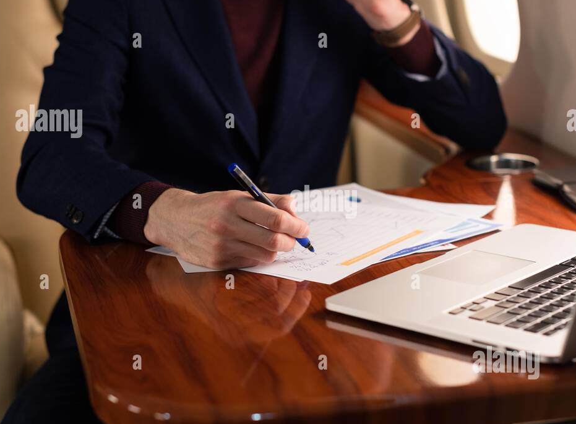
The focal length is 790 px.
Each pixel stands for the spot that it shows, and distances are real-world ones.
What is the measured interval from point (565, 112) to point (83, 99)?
0.81 metres

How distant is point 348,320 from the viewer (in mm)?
683

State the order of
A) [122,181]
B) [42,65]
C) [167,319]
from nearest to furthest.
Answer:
1. [167,319]
2. [122,181]
3. [42,65]

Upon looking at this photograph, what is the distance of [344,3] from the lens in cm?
138

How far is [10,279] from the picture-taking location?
1196 millimetres

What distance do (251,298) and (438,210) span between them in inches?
13.8

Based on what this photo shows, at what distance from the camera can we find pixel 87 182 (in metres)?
0.97

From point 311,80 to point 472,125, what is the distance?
285 millimetres

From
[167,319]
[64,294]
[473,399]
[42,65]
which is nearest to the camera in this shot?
[473,399]

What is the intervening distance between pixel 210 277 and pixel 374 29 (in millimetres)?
649

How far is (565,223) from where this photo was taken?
94 centimetres

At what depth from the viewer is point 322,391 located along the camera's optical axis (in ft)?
1.84

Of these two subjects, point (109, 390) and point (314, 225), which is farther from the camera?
point (314, 225)

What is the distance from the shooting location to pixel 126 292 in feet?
2.52

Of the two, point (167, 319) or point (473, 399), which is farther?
point (167, 319)

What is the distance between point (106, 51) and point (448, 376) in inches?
32.3

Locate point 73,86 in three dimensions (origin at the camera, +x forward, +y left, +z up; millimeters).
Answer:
(1147, 305, 178)

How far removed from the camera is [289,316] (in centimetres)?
70

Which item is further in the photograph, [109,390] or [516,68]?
[516,68]

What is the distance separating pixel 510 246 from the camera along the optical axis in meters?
0.83

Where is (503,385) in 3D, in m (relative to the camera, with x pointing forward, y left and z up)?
(0.56, -0.15, -0.12)

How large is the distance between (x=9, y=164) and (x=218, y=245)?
71cm

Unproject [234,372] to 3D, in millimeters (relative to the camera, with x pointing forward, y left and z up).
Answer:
(592, 40, -121)
